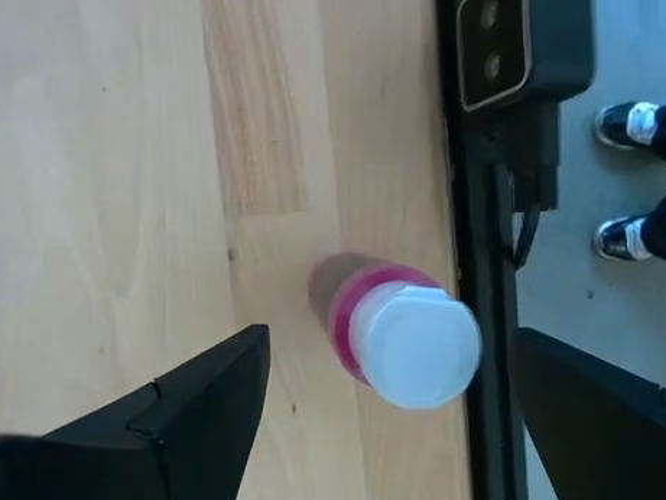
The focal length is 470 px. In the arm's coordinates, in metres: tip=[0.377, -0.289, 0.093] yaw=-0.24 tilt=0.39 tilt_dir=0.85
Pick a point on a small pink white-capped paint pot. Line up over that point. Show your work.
Small pink white-capped paint pot: at (399, 335)
Spot straight below the gripper: (388, 346)
Error right in the picture ≈ 0.000 m
Error up in the picture ≈ 0.003 m
Picture right, in the arm's axes = (cos(yaw), sin(yaw)) = (cos(-0.24), sin(-0.24)) = (0.971, -0.238)
Picture up, in the arm's axes = (-sin(yaw), cos(yaw)) = (0.238, 0.971)
Move = error right × picture right + error up × picture up = 0.000 × (0.971, -0.238) + 0.003 × (0.238, 0.971) = (0.001, 0.003) m
New position = tip + move = (0.377, -0.289) + (0.001, 0.003) = (0.378, -0.286) m
Length of the move = √(0.001² + 0.003²) = 0.003 m
Lined up before moving (within 0.02 m)? 0.003 < 0.02, so yes
